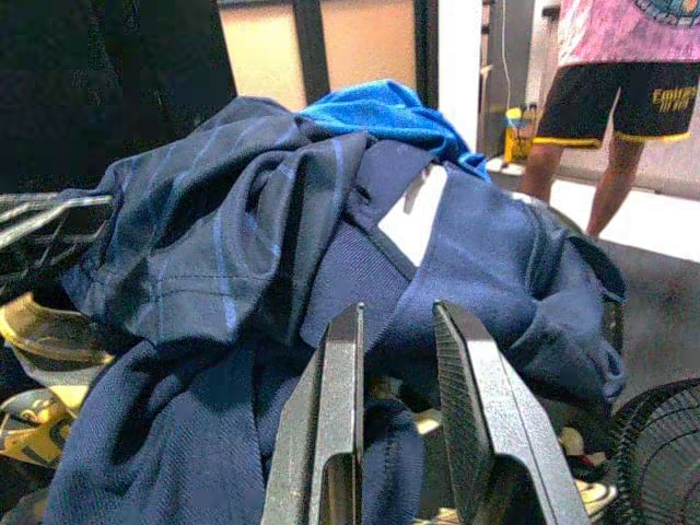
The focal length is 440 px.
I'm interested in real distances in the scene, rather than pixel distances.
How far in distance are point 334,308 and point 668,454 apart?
1.690 ft

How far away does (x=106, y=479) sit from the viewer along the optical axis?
0.506 ft

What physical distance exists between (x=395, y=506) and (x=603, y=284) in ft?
0.60

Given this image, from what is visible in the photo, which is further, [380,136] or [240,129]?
[380,136]

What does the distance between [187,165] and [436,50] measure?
1038mm

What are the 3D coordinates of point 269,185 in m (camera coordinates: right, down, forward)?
(-0.035, -0.031, 0.193)

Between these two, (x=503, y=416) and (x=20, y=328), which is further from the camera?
(x=20, y=328)

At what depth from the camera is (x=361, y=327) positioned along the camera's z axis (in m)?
0.10

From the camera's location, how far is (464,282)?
0.607 ft

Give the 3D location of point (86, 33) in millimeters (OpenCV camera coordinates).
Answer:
(-233, -198, 391)

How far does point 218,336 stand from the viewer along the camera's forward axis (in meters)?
0.16

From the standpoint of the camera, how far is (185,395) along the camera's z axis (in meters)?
0.17

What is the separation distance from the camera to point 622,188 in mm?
1318

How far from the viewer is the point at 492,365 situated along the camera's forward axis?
0.08 meters

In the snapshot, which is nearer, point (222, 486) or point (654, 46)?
point (222, 486)

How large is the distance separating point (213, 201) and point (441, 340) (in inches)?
5.54

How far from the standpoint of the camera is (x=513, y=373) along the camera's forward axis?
0.262 feet

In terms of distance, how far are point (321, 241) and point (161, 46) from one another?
0.38 meters

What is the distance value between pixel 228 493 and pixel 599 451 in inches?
6.37

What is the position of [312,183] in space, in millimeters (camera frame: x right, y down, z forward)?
(-17, -33, 199)

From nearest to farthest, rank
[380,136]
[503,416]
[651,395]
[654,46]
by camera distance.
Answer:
[503,416] < [380,136] < [651,395] < [654,46]

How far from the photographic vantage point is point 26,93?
370mm

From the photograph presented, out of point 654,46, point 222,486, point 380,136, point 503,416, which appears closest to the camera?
point 503,416
